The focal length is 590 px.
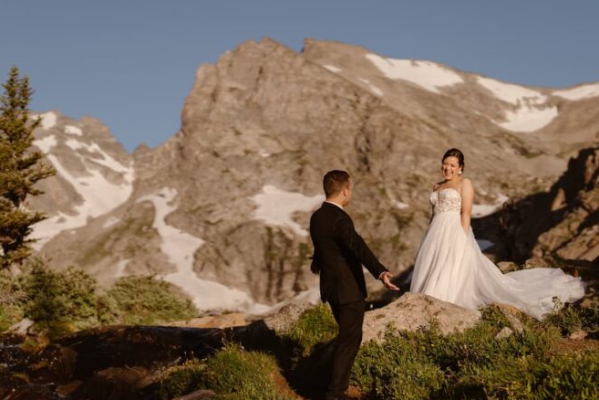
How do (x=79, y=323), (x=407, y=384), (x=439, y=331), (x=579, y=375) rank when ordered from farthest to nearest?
(x=79, y=323) > (x=439, y=331) > (x=407, y=384) > (x=579, y=375)

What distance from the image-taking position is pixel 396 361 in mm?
9595

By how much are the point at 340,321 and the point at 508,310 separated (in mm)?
4576

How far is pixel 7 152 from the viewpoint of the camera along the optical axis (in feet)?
141

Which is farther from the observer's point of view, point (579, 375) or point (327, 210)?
point (327, 210)

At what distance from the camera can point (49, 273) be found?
2700 cm

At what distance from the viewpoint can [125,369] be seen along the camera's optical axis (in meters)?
16.0

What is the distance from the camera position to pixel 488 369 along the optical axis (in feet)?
26.3

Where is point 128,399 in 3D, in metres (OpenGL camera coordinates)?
(-4.07, -4.75, -14.18)

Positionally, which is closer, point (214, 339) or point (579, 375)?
point (579, 375)

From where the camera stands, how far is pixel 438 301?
37.2 feet

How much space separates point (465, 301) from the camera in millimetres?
12420

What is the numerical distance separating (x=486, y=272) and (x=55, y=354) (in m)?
12.7

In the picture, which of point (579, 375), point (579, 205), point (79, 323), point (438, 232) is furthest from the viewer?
point (579, 205)

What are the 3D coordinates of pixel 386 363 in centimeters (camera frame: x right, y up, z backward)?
(140, -263, -945)

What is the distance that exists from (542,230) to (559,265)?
199ft

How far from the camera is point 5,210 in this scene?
41.9 m

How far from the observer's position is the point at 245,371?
10.6m

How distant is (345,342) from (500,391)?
8.51ft

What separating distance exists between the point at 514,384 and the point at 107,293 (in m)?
27.1

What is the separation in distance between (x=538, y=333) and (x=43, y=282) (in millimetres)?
22200

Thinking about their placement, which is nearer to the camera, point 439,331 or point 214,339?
point 439,331

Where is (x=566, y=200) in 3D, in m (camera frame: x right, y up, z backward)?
(34.88, -0.08, -76.04)
